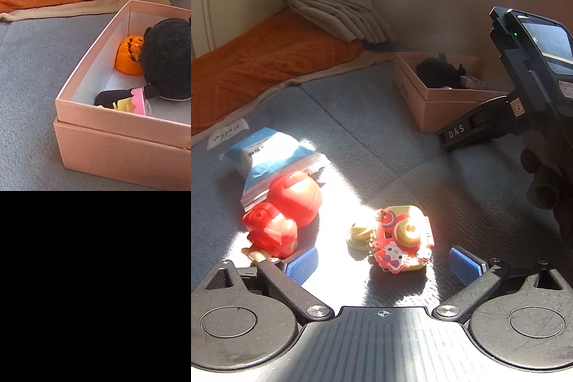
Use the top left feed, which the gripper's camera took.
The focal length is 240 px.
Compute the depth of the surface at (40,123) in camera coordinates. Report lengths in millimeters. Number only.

216

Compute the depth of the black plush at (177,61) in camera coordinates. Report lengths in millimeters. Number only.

207

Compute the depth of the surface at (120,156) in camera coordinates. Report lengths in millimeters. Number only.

149

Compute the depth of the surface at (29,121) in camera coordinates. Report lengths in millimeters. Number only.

218

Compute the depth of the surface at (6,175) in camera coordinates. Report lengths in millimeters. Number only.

175

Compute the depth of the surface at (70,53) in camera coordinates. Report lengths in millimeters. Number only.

307

